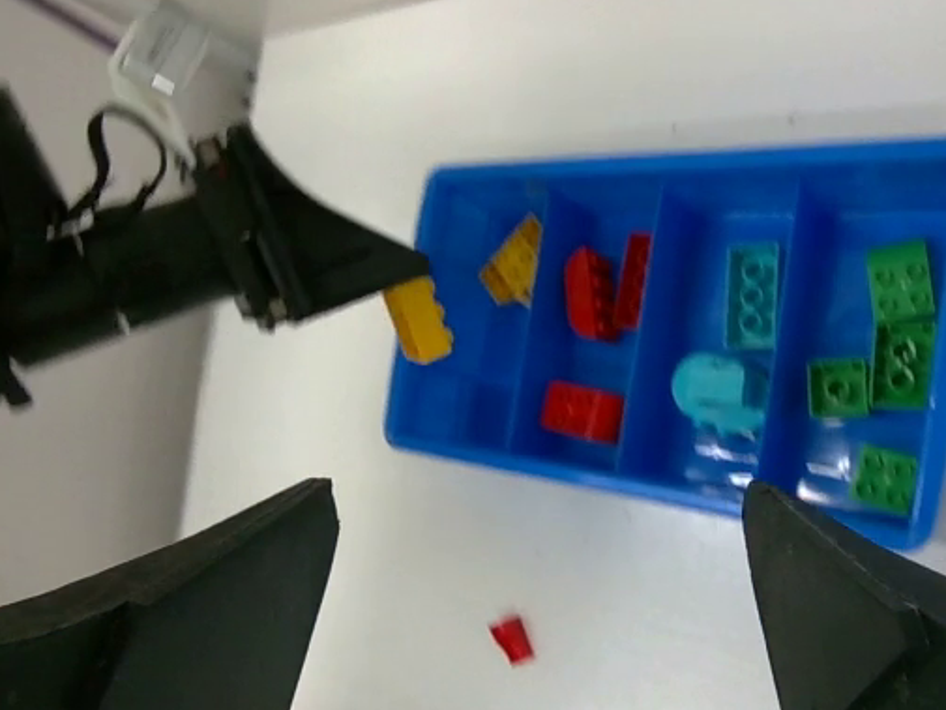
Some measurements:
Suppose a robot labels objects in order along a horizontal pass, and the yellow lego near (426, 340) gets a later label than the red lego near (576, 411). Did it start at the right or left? Right.
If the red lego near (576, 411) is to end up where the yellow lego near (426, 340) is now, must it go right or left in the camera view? Left.
